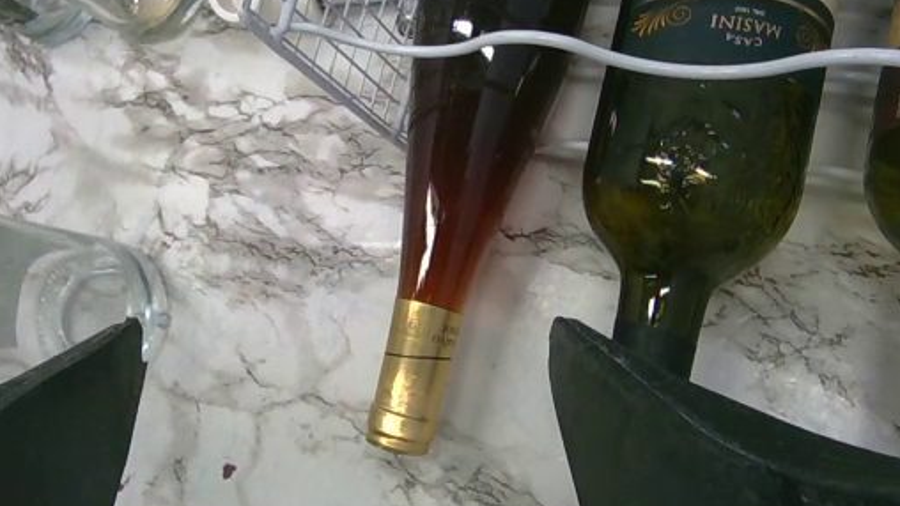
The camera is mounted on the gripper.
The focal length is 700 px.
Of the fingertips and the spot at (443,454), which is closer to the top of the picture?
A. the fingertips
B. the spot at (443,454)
A. the fingertips
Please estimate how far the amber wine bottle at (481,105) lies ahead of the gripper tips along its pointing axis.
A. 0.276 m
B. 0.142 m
B. 0.142 m
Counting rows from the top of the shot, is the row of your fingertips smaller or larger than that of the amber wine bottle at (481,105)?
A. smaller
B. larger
B. larger
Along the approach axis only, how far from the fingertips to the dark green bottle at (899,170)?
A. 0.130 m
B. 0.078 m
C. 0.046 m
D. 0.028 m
B. 0.078 m
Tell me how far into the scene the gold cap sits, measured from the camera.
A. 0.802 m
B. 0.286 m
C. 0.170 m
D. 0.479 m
B. 0.286 m
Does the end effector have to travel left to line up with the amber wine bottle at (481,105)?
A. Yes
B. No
B. No
